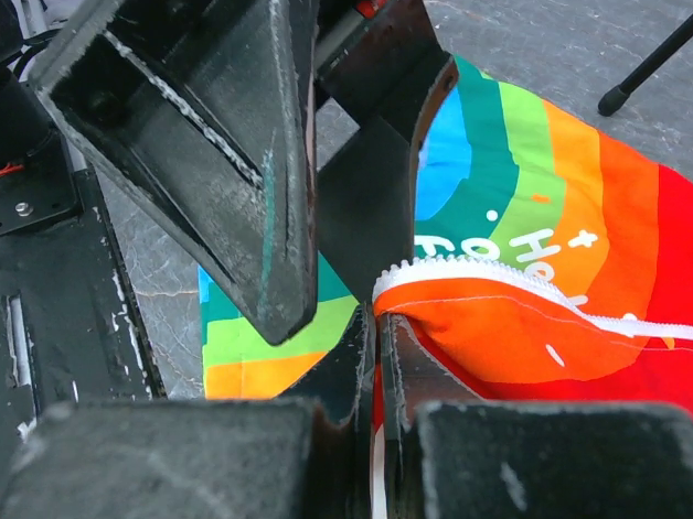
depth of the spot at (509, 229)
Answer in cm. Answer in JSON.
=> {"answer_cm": 32.4}
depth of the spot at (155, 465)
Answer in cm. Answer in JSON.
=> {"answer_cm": 3.2}
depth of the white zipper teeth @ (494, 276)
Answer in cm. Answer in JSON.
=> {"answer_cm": 14.1}
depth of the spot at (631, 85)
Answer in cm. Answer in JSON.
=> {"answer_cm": 39.1}
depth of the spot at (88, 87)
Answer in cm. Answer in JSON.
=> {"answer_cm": 11.9}
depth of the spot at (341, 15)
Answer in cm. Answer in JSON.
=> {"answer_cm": 17.6}
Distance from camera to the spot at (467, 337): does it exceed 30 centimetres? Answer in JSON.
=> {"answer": false}
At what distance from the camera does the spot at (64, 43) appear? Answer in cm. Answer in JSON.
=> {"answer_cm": 11.5}
